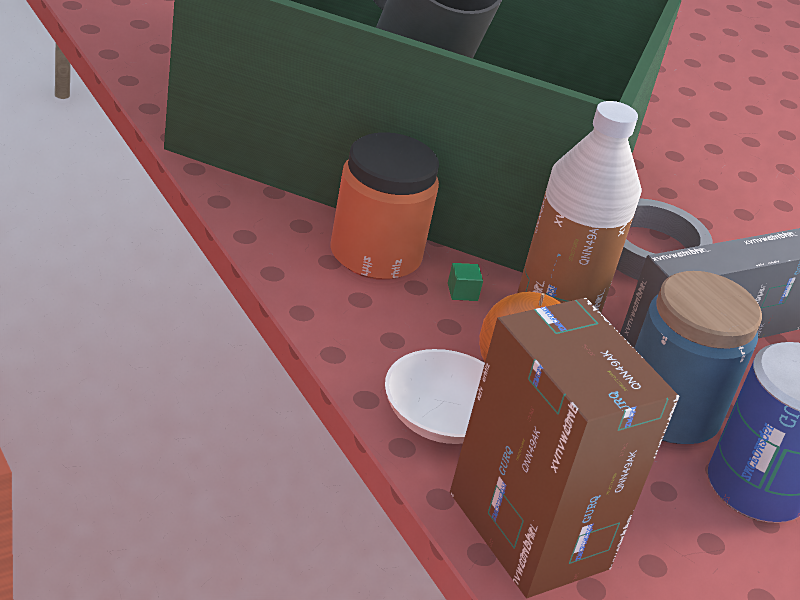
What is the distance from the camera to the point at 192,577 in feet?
5.500

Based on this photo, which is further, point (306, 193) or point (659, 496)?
point (306, 193)

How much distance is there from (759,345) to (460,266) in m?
0.256

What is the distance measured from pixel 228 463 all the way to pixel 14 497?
28.6cm

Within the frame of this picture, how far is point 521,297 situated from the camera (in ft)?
3.236

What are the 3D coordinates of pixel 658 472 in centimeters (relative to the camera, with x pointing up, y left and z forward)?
(-12.4, -18.5, 96.1)

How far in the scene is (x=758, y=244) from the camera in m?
1.070

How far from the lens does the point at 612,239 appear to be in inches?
39.24

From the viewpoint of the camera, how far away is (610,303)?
1.114 meters

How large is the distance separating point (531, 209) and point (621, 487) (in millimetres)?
333

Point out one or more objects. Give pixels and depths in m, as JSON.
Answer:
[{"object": "jar", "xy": [385, 205], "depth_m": 1.035}]

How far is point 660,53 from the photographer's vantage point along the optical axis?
1181 millimetres

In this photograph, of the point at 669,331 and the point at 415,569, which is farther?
the point at 415,569

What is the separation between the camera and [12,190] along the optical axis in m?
2.254

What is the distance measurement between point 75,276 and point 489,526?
4.495 feet

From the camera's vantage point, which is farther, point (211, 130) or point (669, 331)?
point (211, 130)

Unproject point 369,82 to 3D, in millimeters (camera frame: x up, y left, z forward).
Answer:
(175, 25, 1078)

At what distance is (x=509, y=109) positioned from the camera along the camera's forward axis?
104.9cm
